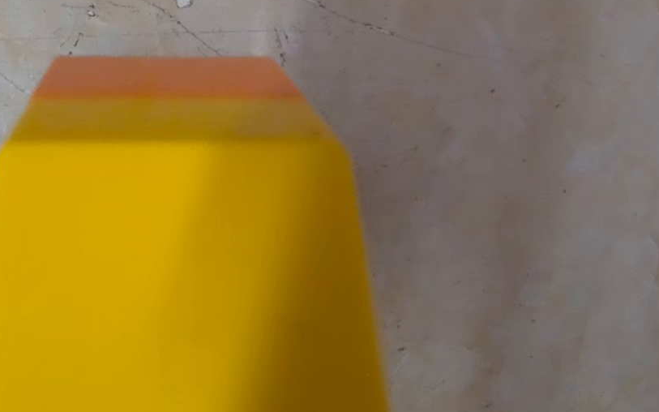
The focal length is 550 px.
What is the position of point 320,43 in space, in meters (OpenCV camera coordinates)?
(-0.004, -0.063, 0.229)

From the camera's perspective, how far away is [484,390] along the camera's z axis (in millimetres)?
334

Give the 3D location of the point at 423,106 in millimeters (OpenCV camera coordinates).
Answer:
(38, -42, 260)

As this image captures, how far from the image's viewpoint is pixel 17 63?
0.590ft

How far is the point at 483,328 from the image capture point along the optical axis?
31.9cm

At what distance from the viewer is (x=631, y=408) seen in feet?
1.246

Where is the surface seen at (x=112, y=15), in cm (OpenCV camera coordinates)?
(-8.0, -6.7, 18.9)

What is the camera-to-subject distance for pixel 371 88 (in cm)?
24.6

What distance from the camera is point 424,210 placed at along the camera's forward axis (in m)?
0.280

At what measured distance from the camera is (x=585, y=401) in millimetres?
365

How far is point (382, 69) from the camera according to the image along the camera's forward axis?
245 mm

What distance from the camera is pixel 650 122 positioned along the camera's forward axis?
313 mm
